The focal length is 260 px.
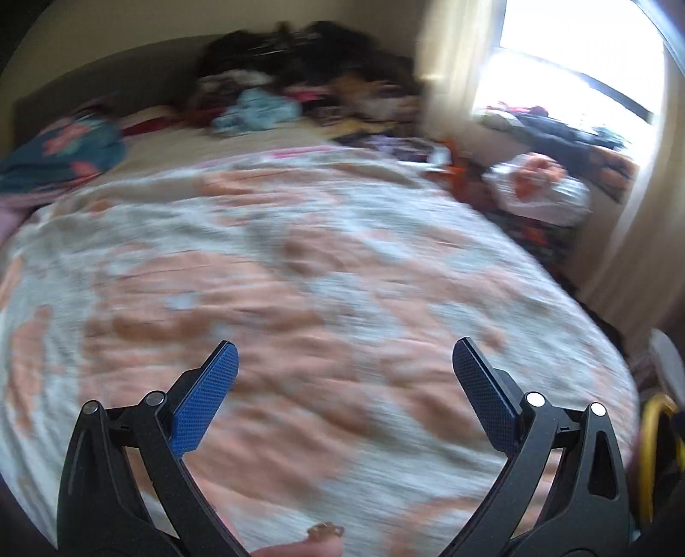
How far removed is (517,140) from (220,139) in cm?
152.1

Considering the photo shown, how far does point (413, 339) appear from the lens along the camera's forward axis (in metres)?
0.218

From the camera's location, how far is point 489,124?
1.242 meters

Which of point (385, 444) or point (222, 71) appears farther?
point (222, 71)

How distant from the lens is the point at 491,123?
1.229 metres

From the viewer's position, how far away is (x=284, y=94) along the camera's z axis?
116.1 centimetres

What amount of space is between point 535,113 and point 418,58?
856 mm

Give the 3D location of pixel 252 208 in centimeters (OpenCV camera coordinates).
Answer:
(-13.2, -9.5, 36.4)

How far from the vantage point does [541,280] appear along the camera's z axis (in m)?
0.312

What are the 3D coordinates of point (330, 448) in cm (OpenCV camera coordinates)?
(-0.8, 11.5, 14.5)

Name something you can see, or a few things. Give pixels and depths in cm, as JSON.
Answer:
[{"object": "bedspread", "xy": [299, 291], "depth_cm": 24.8}]

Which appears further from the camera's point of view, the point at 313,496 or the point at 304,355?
the point at 304,355

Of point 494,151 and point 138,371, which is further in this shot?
point 494,151

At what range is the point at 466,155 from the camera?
144.1 centimetres

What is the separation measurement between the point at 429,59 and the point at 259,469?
2.014 metres

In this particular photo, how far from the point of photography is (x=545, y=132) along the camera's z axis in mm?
950

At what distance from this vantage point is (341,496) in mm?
119

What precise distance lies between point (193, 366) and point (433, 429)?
19.0 centimetres
